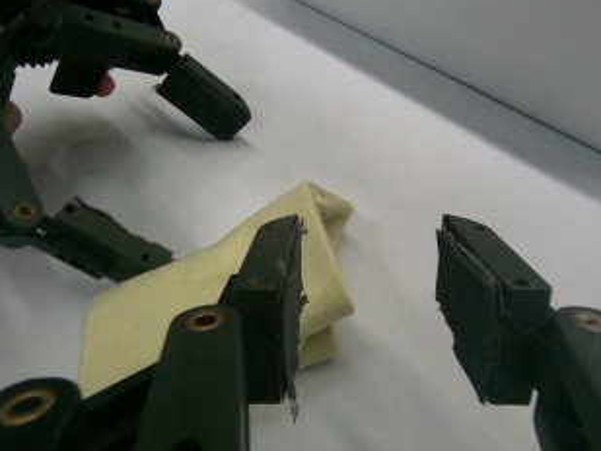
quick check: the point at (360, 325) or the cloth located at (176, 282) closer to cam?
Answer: The cloth located at (176, 282).
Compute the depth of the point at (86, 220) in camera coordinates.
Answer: Around 14.3cm.
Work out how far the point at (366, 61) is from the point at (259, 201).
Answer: Around 11.6cm.
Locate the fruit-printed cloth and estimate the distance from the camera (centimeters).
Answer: Fruit-printed cloth not visible.
